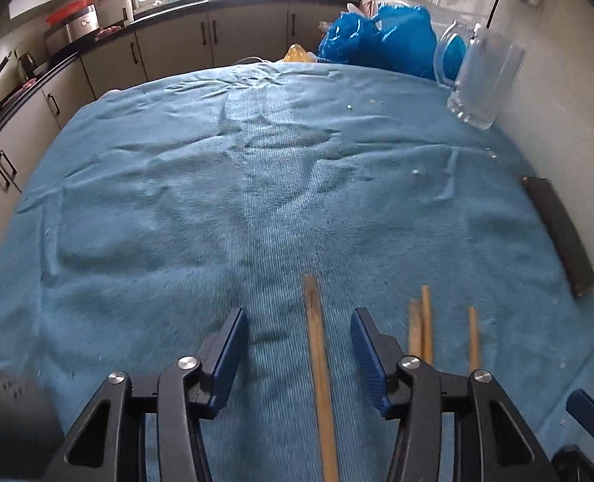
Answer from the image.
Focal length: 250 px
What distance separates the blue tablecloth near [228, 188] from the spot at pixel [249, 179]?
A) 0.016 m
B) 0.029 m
A)
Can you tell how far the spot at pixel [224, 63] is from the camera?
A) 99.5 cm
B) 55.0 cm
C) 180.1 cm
A)
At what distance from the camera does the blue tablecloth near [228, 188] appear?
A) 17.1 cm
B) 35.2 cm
A)
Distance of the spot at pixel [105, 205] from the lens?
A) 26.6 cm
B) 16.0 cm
B)
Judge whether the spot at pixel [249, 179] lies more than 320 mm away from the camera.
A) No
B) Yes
A)
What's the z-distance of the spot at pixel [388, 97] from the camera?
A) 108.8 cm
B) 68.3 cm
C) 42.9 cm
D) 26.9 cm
D)
